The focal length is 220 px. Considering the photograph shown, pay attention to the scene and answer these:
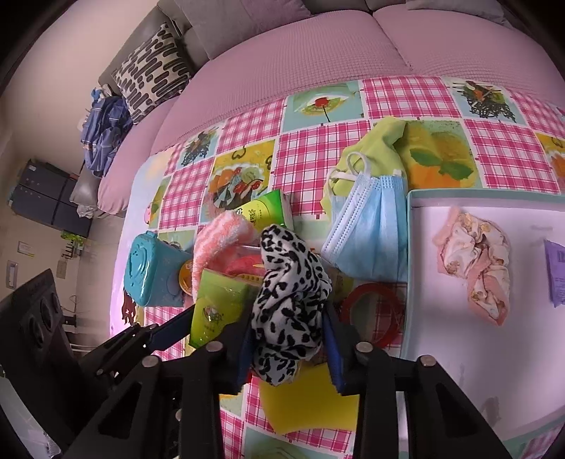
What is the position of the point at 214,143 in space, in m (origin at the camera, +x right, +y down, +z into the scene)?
(-0.127, -0.187, 0.339)

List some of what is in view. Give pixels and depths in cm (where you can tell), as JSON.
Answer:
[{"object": "white tray", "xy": [477, 371]}, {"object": "red ring", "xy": [374, 311]}, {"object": "leopard-print cloth", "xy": [290, 300], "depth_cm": 9.4}, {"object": "lime green cloth", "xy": [378, 148], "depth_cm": 17.2}, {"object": "yellow sponge", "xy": [307, 399], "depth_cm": 14.9}, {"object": "blue face mask", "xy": [371, 230], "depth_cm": 16.5}]

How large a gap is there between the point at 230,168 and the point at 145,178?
1.080 ft

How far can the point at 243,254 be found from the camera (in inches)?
6.95

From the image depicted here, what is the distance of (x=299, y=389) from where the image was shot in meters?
0.15

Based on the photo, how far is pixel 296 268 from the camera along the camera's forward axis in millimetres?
100

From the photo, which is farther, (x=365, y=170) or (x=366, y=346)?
(x=365, y=170)

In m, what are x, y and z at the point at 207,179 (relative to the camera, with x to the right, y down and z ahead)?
(-0.127, -0.111, 0.320)

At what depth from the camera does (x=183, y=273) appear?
0.23 m

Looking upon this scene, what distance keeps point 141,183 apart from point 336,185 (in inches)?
20.45

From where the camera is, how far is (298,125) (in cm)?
26.1

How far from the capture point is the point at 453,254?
13.1 centimetres

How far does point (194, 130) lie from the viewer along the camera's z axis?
1.434 feet

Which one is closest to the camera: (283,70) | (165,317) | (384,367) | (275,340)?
(384,367)

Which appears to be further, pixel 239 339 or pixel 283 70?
pixel 283 70

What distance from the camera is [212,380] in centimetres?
6.3

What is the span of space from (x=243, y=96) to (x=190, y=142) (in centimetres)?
15.1

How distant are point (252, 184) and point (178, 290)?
0.17 metres
